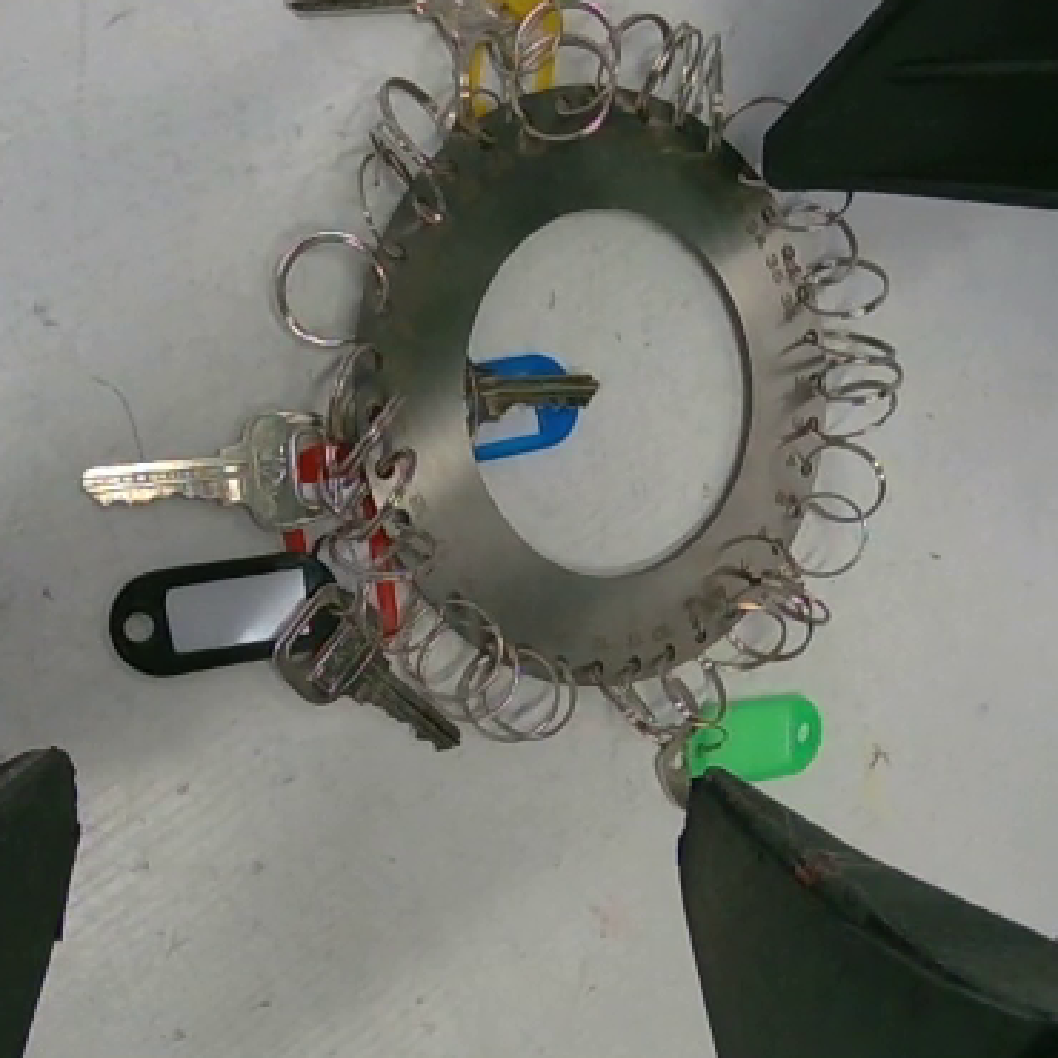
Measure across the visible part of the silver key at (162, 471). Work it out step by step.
Real size ≈ 4.3 cm
Edges: (84, 471), (293, 471)
Size in the image = 293 - 84 = 209 px
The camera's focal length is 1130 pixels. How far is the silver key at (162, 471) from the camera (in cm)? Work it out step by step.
Distance = focal length * real size / size in the image = 1130 * 4.3 / 209 = 23.2 cm
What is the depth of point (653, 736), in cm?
29.0
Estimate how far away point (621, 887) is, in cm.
29.2
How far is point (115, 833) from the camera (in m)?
0.233
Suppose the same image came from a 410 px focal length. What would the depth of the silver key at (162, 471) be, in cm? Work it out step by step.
Distance = focal length * real size / size in the image = 410 * 4.3 / 209 = 8.4 cm
